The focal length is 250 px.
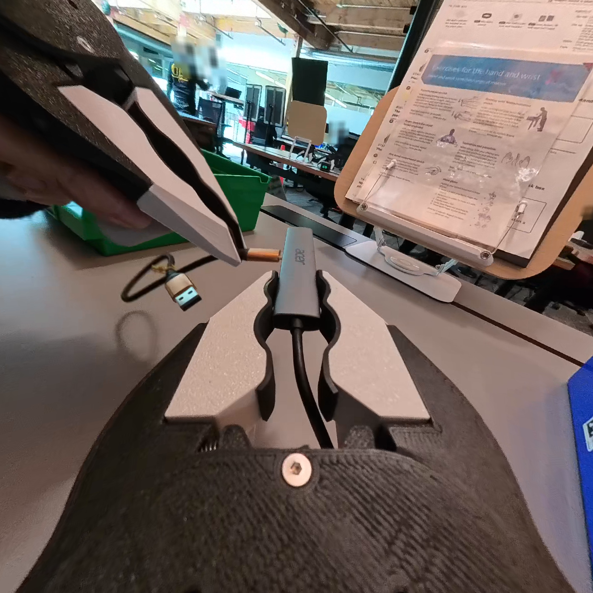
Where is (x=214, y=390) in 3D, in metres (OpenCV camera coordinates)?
(-0.023, 0.026, 0.069)

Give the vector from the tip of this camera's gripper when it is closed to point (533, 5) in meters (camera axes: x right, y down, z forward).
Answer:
(0.360, -0.428, 0.225)

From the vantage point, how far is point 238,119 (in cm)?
457.1

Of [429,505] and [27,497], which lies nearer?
[429,505]

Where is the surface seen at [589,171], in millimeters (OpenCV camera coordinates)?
(389, -165, 330)

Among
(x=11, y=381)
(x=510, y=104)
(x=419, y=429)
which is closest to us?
(x=419, y=429)

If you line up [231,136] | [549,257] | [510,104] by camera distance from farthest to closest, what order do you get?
[231,136] > [510,104] > [549,257]

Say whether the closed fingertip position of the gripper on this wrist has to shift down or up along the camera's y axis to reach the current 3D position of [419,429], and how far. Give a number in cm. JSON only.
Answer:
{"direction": "down", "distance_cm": 4.7}

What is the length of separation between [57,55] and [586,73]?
58.0cm

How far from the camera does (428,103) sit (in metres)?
0.41

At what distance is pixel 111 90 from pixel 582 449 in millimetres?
439

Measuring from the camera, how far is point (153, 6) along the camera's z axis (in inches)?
186.23

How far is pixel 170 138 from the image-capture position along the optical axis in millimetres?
135

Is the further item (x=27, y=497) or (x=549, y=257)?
(x=549, y=257)

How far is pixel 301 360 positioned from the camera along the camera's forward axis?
9.7cm

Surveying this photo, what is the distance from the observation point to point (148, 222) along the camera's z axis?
13.5 cm

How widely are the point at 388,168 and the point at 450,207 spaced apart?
0.12m

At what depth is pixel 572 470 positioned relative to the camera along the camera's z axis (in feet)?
0.70

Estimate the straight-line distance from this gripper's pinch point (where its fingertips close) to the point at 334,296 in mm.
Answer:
49

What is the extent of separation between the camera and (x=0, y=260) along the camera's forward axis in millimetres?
249

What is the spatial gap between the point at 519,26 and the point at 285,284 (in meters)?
0.59

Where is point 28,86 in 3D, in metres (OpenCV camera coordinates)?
(-0.089, -0.069, 0.082)

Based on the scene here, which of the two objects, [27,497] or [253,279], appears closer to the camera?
[27,497]

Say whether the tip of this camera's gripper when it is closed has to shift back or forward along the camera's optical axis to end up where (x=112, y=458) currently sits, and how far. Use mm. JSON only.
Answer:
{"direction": "back", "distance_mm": 98}

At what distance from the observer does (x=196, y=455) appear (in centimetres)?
5.2

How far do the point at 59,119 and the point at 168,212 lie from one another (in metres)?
0.04

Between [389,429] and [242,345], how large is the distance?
1.95 inches
